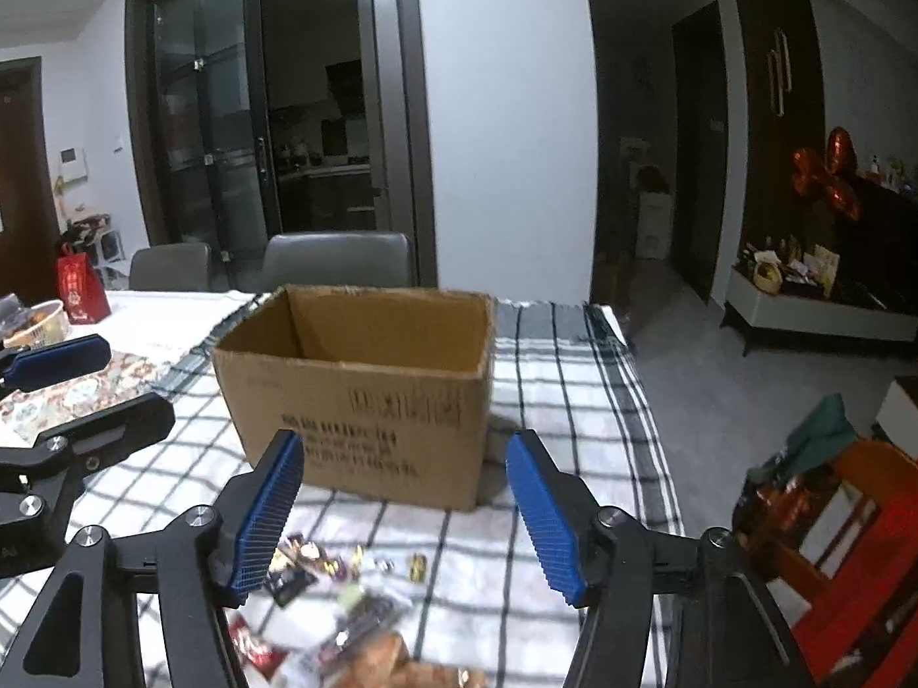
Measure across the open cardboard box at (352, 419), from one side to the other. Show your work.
Physical size ≈ 20.6 cm
Edge pixels: (350, 492), (357, 286)
Apparent size = √((357 - 350)² + (492 - 286)²) = 206 px
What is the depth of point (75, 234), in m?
1.699
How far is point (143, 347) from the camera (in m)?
0.678
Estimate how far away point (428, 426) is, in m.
0.288
